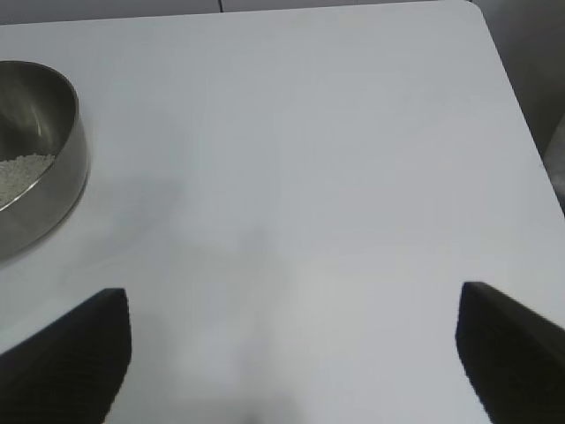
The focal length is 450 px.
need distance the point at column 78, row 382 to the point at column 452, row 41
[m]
Approximately 0.577 meters.

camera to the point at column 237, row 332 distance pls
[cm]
Approximately 33.9 centimeters.

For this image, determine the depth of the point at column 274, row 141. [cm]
Approximately 46.4 centimeters.

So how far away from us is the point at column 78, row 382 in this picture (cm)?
Approximately 9.5 centimeters.

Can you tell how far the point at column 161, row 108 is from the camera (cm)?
Approximately 49.9 centimeters.

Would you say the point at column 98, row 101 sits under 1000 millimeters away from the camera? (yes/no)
Yes.

